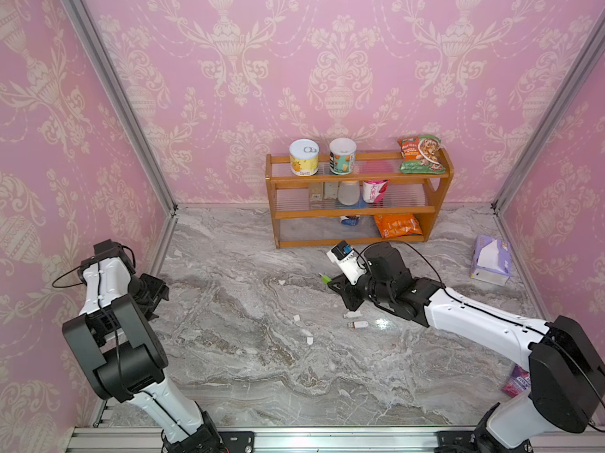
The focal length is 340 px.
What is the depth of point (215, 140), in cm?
105.9
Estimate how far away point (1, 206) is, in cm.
60.7
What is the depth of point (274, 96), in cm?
94.8
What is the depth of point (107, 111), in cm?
90.3
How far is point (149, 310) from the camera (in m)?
0.799
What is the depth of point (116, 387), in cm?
48.0
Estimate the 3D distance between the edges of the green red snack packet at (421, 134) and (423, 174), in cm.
12.0
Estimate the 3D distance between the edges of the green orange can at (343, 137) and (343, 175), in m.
0.096
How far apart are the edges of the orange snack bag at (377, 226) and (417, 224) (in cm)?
13.1
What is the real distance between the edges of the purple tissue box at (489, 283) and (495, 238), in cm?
13.6
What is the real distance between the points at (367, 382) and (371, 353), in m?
0.073
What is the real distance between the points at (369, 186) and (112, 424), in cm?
86.4
